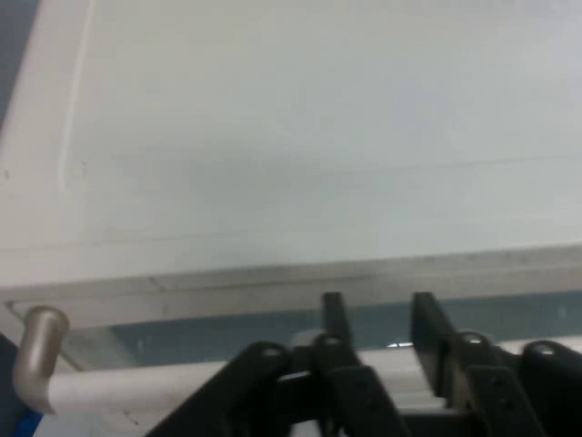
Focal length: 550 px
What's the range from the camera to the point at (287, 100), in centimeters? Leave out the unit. 33.7
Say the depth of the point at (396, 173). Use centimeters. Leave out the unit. 30.7
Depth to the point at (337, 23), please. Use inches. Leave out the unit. 14.6
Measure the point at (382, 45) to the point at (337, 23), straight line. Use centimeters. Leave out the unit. 3.6
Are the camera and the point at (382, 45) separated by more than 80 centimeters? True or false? false
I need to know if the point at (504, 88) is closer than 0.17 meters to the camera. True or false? false
